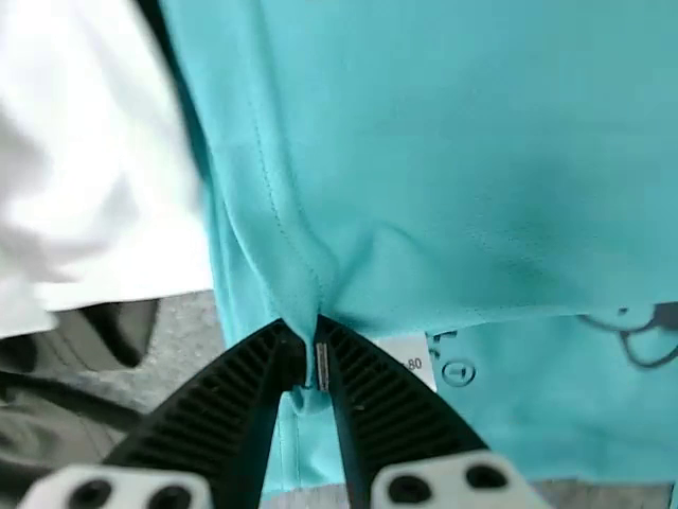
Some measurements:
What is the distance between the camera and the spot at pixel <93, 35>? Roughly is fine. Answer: It's roughly 111 mm from the lens.
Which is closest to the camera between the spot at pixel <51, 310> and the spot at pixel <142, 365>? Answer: The spot at pixel <51, 310> is nearer the lens.
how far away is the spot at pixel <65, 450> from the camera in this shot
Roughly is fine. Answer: Roughly 164 mm from the viewpoint.
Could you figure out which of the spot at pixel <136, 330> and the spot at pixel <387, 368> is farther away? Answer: That's the spot at pixel <136, 330>.
